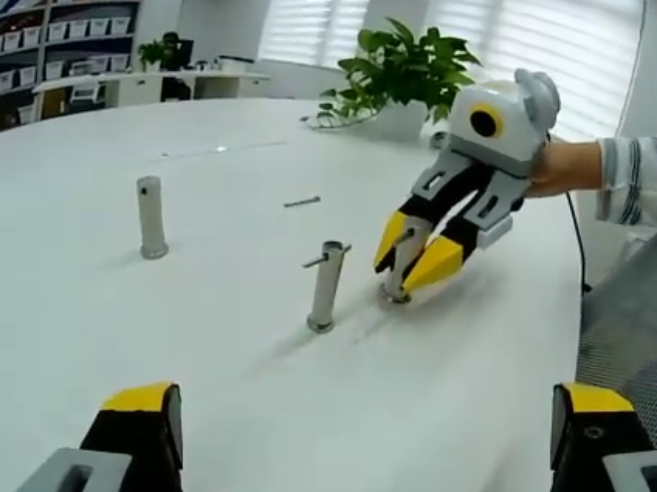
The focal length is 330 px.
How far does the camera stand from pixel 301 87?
3.359 m

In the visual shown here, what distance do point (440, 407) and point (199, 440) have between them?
0.455ft

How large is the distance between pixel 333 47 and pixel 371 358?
347.4 cm

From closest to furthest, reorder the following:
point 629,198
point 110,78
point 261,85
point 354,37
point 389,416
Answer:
1. point 389,416
2. point 629,198
3. point 110,78
4. point 354,37
5. point 261,85

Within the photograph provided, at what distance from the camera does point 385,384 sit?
0.608 feet

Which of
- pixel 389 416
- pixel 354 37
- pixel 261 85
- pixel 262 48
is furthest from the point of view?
pixel 262 48

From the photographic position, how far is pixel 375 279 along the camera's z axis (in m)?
0.281

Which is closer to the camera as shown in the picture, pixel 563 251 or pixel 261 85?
pixel 563 251

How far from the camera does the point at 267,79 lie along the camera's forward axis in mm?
3095

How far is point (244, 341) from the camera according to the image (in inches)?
7.76

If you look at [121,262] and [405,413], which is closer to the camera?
[405,413]

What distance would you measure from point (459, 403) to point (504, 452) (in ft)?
0.148

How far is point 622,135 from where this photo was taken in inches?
57.44

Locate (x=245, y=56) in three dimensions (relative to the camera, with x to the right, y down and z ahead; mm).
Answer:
(-1205, -2601, 3898)

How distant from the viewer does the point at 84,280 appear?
20.5cm

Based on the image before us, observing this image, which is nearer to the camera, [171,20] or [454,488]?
[454,488]

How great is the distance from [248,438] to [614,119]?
2.598 meters

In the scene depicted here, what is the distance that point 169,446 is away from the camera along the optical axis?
0.075 meters

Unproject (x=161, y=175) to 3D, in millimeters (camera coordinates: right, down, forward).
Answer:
(-225, -93, 394)

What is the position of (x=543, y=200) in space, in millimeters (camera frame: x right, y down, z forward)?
(545, -119, 705)

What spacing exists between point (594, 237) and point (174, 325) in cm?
251.7

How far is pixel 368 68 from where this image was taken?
784 mm

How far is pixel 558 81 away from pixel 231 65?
11.065 feet
